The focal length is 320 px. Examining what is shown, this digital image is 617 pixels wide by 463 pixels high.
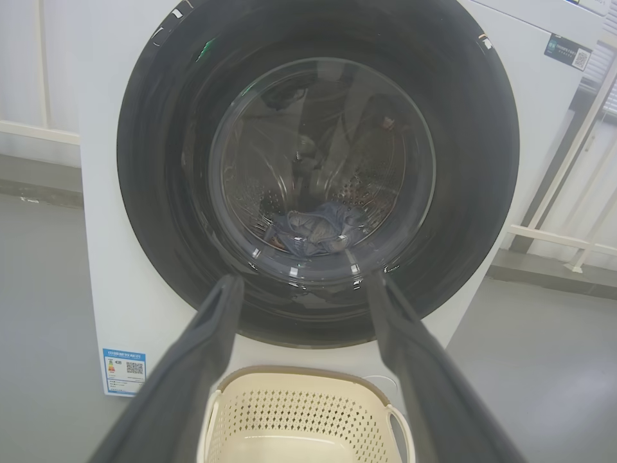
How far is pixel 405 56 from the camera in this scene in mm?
336

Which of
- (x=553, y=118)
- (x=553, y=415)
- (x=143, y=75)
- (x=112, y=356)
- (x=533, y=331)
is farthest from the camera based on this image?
(x=533, y=331)

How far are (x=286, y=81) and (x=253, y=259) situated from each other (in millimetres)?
242

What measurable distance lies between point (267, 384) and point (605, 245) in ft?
6.314

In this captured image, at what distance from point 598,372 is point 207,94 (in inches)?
54.65

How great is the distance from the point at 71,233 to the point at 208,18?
0.983 metres

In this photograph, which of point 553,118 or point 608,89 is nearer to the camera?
point 553,118

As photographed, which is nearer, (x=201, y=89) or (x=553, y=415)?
(x=201, y=89)

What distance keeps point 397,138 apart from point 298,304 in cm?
27.0

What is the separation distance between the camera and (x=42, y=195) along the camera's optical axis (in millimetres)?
1096

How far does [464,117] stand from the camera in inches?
14.12

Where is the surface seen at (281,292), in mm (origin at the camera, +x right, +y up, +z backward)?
(-38, -92, -457)

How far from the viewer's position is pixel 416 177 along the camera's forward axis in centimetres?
42.5

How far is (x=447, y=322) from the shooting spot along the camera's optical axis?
0.528 meters

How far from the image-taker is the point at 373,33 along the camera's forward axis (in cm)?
32.5

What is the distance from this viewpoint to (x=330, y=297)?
18.29 inches

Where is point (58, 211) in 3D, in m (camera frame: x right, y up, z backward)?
(-0.891, 0.072, -1.107)

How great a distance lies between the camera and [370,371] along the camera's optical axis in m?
0.563

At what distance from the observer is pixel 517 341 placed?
1028 millimetres

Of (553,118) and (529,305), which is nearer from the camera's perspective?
(553,118)

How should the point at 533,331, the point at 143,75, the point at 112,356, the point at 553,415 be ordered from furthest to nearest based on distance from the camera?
the point at 533,331, the point at 553,415, the point at 112,356, the point at 143,75

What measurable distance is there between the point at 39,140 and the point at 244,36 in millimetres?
1272

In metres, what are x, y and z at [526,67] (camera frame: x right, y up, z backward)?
(0.266, 0.201, -0.372)
